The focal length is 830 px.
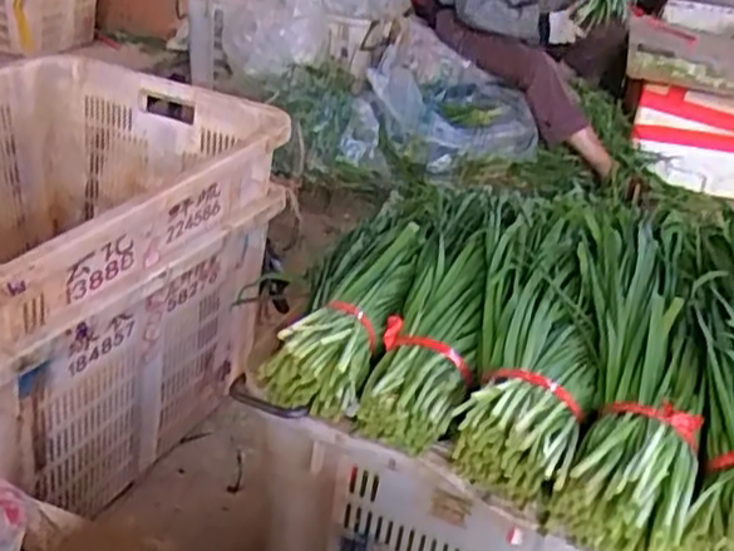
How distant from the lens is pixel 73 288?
33.61 inches

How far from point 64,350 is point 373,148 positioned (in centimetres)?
139.5

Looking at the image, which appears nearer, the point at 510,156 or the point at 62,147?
the point at 62,147

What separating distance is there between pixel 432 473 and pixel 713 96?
185.5 centimetres

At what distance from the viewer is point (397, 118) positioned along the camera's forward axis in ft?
7.394

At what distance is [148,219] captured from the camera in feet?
3.019

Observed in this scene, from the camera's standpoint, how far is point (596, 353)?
76.1 cm

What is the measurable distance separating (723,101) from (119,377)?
182.6 centimetres

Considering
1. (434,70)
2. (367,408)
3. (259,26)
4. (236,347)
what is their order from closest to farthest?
(367,408), (236,347), (259,26), (434,70)

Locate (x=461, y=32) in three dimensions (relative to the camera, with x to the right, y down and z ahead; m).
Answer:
(0.279, -0.726, 2.507)

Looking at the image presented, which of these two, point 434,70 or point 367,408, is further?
point 434,70

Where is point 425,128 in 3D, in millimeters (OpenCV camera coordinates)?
(154, -388, 2214)

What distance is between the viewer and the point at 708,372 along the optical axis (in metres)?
0.729

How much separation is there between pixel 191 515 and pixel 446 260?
0.514 metres

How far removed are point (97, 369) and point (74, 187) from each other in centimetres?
52.7

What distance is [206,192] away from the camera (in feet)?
3.372

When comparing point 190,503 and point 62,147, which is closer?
point 190,503

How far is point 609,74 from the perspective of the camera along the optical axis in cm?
244.1

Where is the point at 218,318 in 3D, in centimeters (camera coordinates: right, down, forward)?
(-21.2, 6.1, 117.5)

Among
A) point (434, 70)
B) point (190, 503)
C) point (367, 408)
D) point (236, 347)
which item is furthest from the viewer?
point (434, 70)

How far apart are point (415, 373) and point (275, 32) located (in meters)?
1.667

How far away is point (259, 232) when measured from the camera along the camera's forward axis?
1177mm

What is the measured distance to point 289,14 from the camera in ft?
7.232
